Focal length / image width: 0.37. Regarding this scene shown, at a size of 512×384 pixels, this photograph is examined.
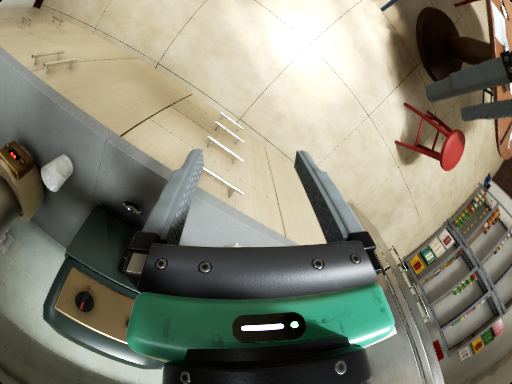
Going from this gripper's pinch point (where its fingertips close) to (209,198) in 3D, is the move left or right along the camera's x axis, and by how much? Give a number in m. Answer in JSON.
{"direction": "left", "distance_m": 0.090}

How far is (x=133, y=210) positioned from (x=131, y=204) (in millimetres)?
15

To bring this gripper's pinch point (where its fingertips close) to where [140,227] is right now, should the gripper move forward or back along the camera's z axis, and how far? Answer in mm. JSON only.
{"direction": "forward", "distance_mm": 149}

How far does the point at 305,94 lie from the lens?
985mm

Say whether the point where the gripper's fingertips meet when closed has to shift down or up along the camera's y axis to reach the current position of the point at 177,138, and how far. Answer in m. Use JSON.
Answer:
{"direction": "up", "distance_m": 0.119}

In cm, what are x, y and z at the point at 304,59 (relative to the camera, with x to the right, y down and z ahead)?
(26.8, -73.2, 86.2)

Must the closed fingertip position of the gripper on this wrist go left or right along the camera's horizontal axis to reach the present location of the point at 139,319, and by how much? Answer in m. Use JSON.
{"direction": "left", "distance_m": 0.027}

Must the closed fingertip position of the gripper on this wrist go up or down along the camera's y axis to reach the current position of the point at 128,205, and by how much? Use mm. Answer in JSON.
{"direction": "down", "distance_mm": 60}

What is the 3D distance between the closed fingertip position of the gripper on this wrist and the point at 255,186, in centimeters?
46.2

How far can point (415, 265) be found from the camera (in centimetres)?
204.2

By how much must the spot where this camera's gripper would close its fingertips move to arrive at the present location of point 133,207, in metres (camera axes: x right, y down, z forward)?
(-0.265, 0.064, 0.198)

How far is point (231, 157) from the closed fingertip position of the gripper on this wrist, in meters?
0.50

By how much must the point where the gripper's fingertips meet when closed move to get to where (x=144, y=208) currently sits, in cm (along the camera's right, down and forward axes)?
(-23.8, 6.6, 20.5)

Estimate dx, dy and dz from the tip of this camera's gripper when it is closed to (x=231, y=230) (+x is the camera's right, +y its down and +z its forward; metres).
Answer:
(-0.049, 0.116, 0.253)

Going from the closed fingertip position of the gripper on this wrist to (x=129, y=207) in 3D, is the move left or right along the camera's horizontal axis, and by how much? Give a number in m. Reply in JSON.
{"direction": "left", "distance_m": 0.274}

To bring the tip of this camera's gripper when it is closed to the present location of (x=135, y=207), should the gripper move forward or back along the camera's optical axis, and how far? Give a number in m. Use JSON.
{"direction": "forward", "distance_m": 0.199}

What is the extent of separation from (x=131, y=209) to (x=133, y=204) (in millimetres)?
14

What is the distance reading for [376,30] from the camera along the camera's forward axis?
0.71 metres

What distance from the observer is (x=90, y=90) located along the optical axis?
329mm

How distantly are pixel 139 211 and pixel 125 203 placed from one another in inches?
1.47
